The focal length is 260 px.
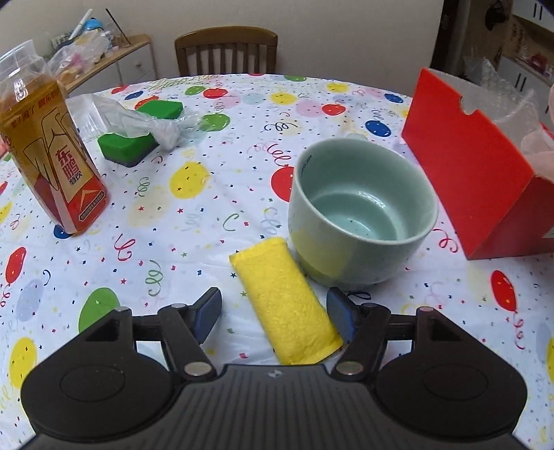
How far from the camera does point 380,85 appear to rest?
1011 mm

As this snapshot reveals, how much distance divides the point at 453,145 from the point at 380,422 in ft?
0.853

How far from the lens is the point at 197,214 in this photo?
218 mm

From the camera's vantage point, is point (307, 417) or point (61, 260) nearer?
point (307, 417)

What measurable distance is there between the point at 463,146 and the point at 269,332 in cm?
23.4

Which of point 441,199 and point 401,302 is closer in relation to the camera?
point 401,302

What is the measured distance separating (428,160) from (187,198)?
266 mm

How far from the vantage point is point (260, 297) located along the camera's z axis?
0.148 m

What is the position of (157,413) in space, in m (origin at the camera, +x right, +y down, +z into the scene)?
(-0.025, 0.039, 0.041)

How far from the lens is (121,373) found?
50 mm

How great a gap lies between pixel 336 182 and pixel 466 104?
11.03 inches

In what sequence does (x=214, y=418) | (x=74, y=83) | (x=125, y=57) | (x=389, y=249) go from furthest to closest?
1. (x=125, y=57)
2. (x=74, y=83)
3. (x=389, y=249)
4. (x=214, y=418)

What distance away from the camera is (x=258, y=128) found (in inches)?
12.07

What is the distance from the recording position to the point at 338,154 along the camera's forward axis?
16.6 cm

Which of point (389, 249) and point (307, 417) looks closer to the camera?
point (307, 417)

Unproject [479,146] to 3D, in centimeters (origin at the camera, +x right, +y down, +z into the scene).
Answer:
(18.0, -7.4, 16.5)

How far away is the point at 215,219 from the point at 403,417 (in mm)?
197

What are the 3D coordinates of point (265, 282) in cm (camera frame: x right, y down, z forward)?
(-0.5, 3.1, 15.4)

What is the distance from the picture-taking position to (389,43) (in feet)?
2.746

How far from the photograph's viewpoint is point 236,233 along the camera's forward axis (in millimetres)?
204

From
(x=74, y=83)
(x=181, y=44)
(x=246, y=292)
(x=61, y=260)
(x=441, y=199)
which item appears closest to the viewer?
(x=246, y=292)

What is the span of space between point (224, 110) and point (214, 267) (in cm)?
25.5

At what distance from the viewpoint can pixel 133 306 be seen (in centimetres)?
16.2
